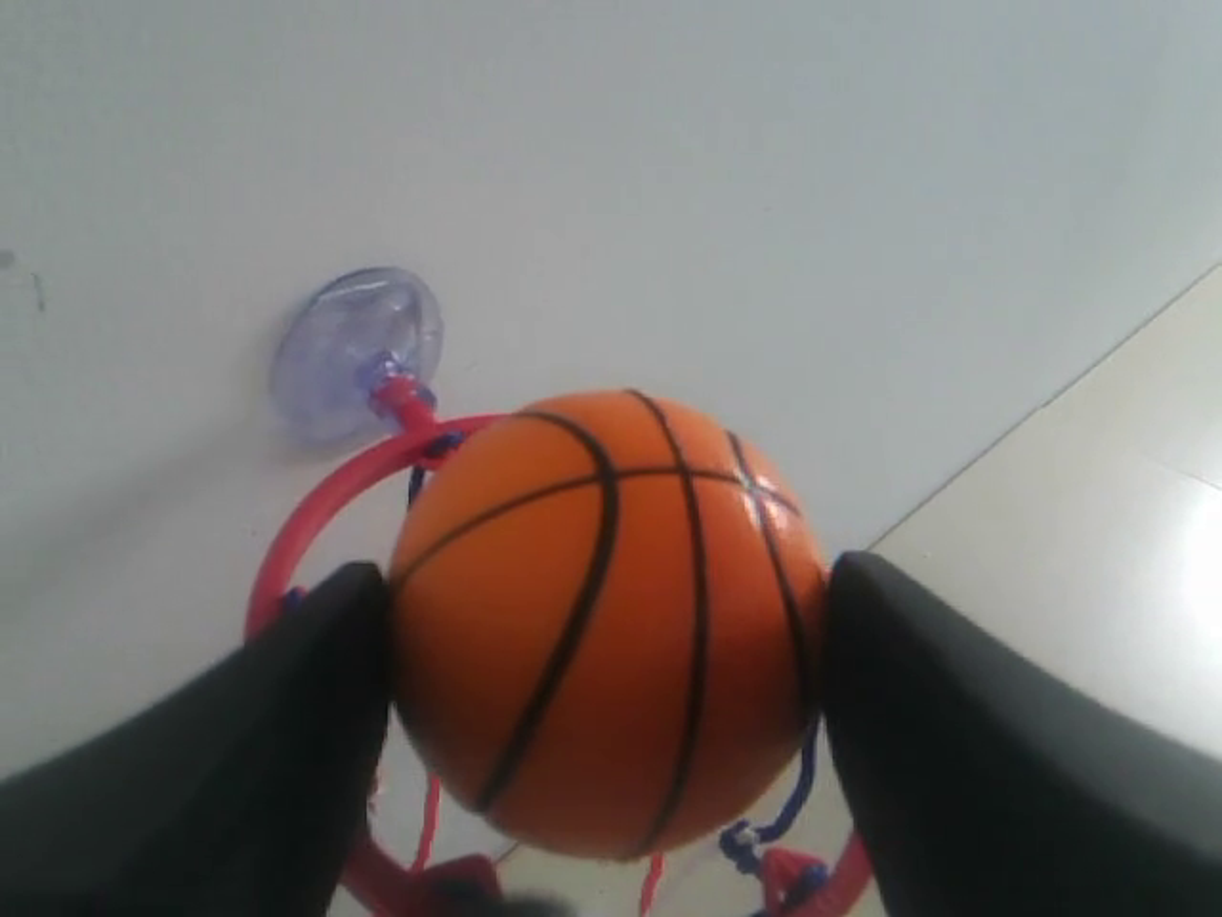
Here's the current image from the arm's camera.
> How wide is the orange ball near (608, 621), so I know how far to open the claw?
5.0 cm
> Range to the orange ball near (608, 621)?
10.1 cm
